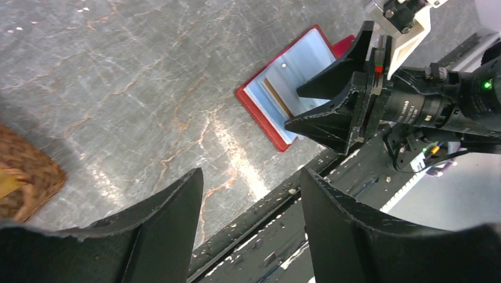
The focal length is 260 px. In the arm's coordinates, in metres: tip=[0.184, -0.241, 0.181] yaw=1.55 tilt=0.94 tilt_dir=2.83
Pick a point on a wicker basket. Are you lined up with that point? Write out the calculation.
Wicker basket: pixel (41, 176)
Where the gripper would land if lowered vertically: (199, 158)
Error right in the picture ≈ -0.137 m
Error up in the picture ≈ -0.009 m
Picture right, in the arm's axes = (cos(yaw), sin(yaw)) = (cos(1.55), sin(1.55)) = (0.021, 1.000)
Picture up, in the arm's axes = (-sin(yaw), cos(yaw)) = (-1.000, 0.021)
Move = error right × picture right + error up × picture up = -0.137 × (0.021, 1.000) + (-0.009) × (-1.000, 0.021) = (0.006, -0.137) m
Target = tip + move = (0.184, -0.241) + (0.006, -0.137) = (0.190, -0.378) m
Distance to move = √(0.006² + (-0.137)²) = 0.137 m
Lined up (within 0.02 m)? 0.137 ≥ 0.02, so no
